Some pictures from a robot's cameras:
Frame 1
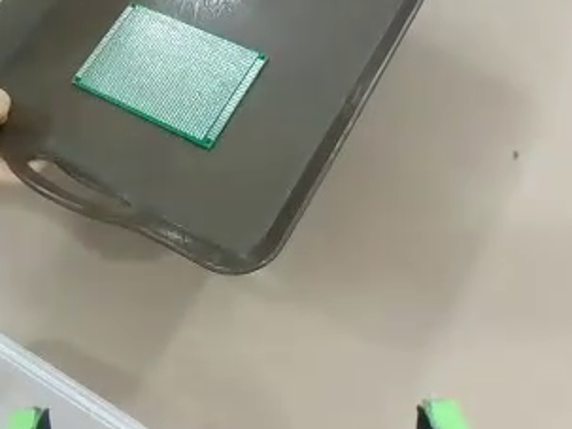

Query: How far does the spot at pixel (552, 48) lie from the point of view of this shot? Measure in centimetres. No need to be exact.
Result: 60
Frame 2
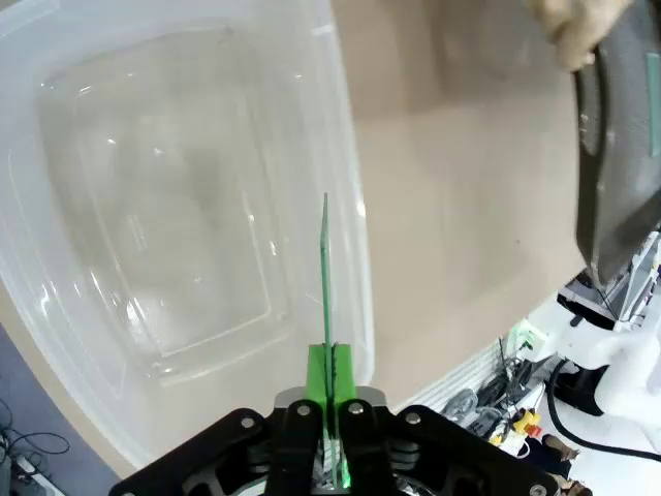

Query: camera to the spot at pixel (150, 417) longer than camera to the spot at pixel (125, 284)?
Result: yes
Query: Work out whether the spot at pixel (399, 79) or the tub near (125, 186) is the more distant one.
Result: spot at pixel (399, 79)
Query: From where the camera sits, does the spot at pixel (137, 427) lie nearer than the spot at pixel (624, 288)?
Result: yes
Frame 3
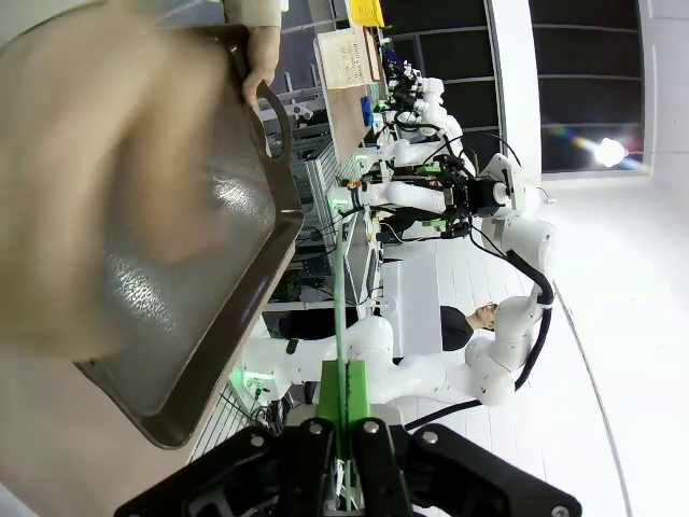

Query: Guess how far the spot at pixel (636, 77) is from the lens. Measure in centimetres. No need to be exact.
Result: 386
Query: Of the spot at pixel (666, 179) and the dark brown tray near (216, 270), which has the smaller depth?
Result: dark brown tray near (216, 270)
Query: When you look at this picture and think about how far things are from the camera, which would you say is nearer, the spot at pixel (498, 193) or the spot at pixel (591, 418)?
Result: spot at pixel (498, 193)
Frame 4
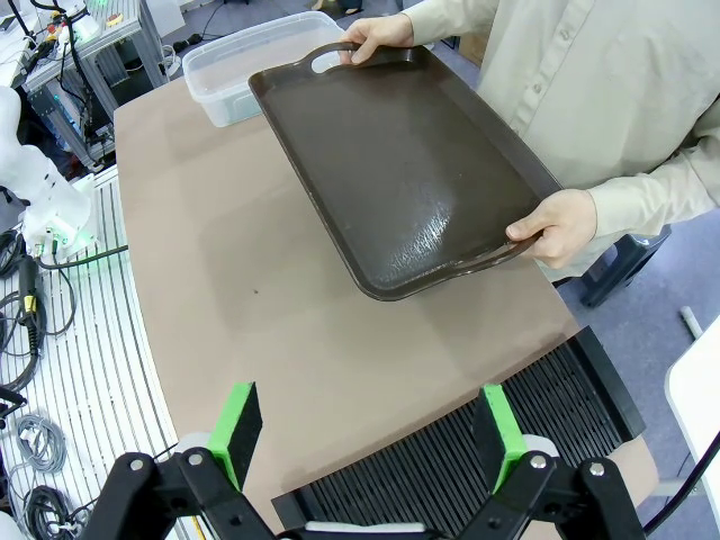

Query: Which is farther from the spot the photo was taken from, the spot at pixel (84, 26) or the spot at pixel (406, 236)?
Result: spot at pixel (84, 26)
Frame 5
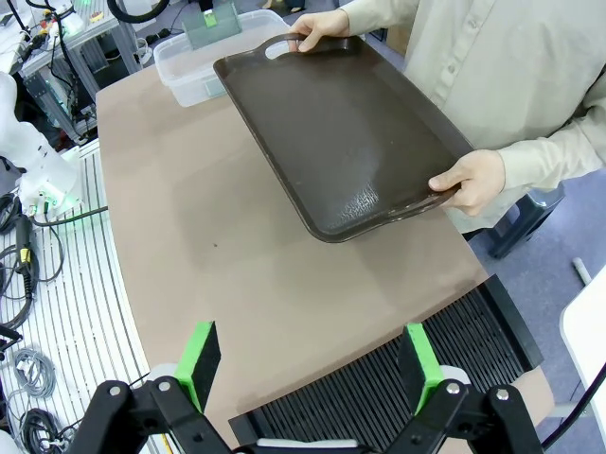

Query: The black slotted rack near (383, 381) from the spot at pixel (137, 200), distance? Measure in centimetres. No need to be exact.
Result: 56
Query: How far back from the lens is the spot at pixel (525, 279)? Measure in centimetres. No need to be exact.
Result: 142
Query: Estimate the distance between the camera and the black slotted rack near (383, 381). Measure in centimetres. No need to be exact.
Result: 48
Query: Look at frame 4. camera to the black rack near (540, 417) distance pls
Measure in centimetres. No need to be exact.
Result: 48
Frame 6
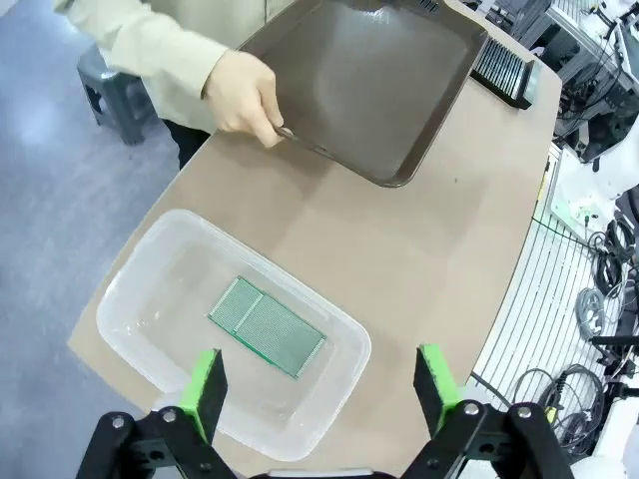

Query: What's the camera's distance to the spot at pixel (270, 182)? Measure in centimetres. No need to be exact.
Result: 58
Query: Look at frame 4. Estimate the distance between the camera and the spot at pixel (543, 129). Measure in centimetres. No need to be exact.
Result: 52
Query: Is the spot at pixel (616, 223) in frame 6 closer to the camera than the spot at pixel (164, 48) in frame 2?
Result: no
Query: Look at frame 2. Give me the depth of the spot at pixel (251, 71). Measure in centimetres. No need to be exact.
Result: 26
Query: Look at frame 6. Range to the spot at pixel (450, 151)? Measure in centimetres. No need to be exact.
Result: 66
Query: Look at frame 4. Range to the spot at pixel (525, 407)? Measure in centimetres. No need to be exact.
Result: 49
